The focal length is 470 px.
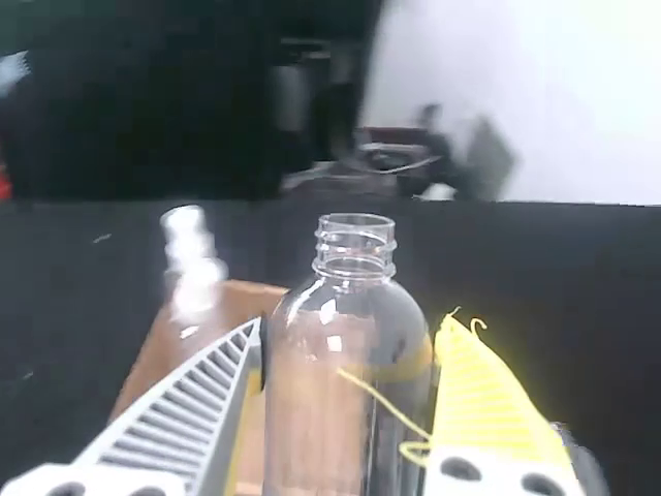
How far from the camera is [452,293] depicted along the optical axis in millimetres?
470

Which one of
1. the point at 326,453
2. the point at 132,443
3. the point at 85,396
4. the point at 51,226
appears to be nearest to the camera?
the point at 132,443

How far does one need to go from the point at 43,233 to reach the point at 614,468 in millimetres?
550

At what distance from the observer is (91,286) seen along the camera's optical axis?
17.23 inches

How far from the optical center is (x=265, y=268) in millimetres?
474

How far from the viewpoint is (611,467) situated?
0.356m

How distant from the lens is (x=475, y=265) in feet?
1.643

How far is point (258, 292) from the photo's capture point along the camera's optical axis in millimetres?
362

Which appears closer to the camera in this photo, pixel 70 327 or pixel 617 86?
pixel 70 327

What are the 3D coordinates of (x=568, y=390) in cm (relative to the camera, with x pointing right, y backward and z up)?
(21.4, -40.2, -12.6)

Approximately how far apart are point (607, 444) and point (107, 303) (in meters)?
0.434

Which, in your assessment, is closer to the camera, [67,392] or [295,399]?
[295,399]

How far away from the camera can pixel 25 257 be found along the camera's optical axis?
455 millimetres

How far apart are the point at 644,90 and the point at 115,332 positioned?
946 millimetres

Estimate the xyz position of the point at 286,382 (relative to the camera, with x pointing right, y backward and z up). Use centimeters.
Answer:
(-0.8, -11.6, -3.5)

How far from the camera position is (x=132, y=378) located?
31.7 cm

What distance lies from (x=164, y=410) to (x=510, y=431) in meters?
0.064

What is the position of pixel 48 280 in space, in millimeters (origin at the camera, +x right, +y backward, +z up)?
(-251, -438, -36)

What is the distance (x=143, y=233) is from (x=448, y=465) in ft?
1.532

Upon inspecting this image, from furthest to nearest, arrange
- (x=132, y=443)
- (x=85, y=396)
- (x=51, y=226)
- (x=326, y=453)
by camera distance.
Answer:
(x=51, y=226), (x=85, y=396), (x=326, y=453), (x=132, y=443)

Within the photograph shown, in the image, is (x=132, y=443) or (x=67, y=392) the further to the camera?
(x=67, y=392)

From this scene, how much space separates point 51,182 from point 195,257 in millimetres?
479

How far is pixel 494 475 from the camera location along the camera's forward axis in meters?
0.072
